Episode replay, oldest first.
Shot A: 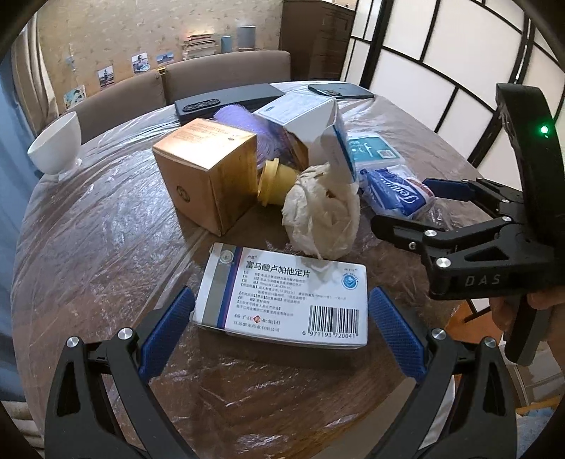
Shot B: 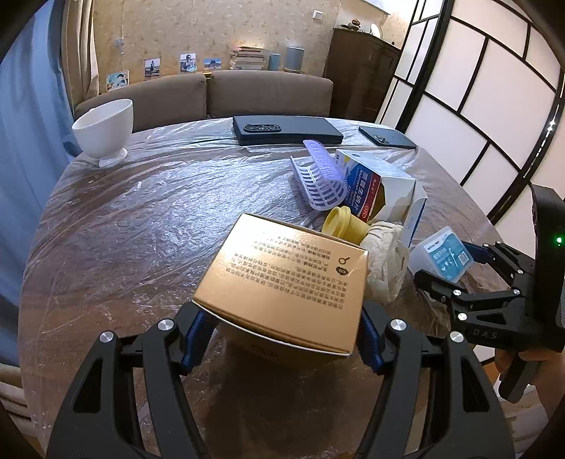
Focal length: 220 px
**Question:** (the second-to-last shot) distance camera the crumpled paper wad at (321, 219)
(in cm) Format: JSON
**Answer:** {"result_cm": 11.9}

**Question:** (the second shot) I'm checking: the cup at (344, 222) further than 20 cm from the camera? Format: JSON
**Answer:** {"result": false}

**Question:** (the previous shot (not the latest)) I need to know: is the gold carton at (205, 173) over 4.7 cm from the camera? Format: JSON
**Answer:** {"result": true}

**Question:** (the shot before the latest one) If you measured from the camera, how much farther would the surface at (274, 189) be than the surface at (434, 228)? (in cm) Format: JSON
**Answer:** {"result_cm": 4.6}

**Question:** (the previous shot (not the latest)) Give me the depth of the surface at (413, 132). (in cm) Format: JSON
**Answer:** {"result_cm": 29.3}

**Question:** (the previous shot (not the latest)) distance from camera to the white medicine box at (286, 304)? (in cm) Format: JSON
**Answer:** {"result_cm": 11.0}

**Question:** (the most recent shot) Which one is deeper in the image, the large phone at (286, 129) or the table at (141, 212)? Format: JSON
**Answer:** {"result": "large phone"}

